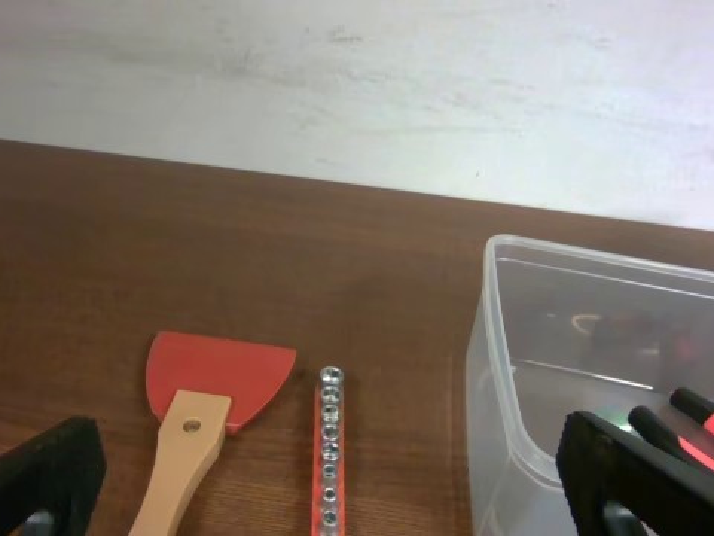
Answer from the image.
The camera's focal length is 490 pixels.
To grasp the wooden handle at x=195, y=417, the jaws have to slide left.
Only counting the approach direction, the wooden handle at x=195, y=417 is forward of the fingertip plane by 5.5 inches.
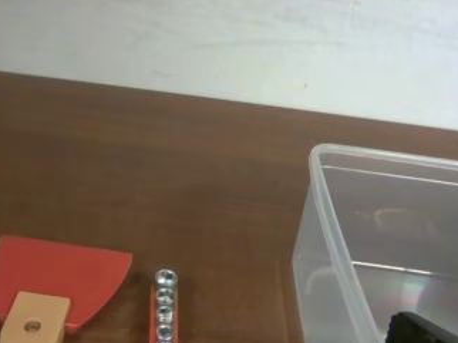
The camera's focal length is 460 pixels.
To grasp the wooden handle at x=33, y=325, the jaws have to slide left.
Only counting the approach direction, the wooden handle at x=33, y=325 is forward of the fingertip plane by 5.4 inches.
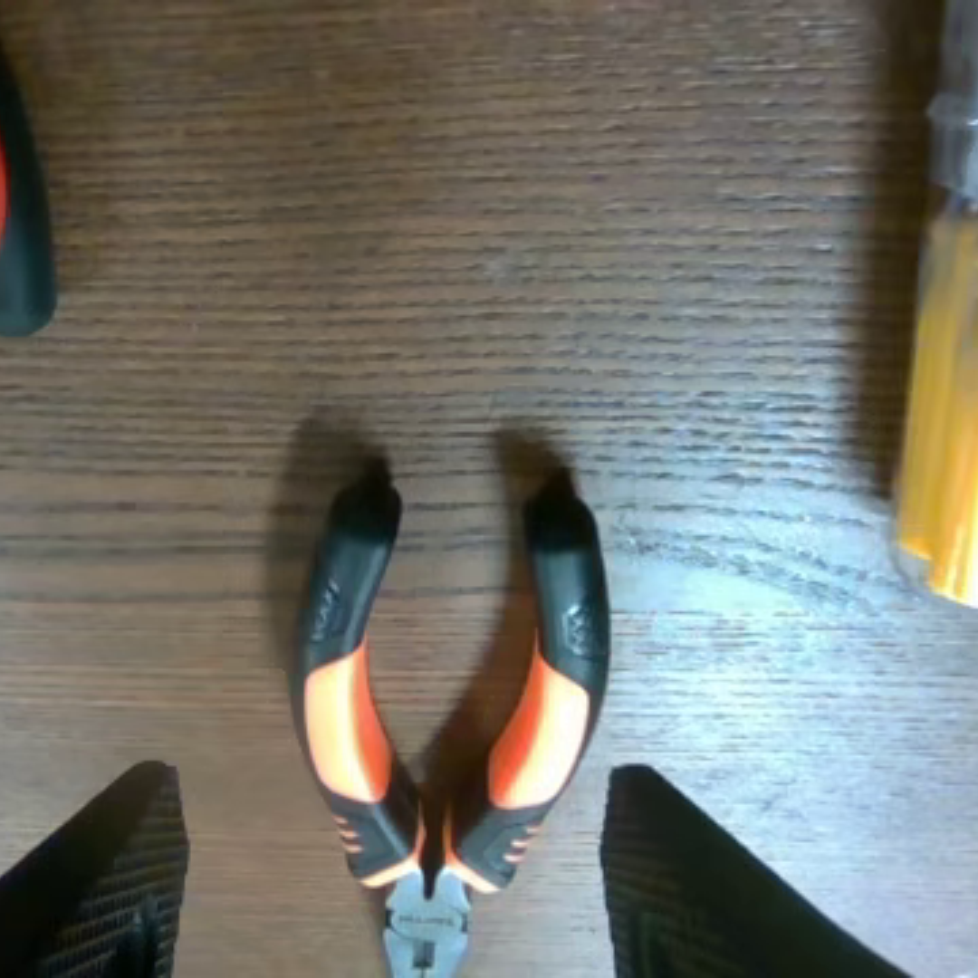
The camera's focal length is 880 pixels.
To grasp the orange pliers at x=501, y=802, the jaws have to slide right.
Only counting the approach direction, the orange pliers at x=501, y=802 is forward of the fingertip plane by 2.1 inches.
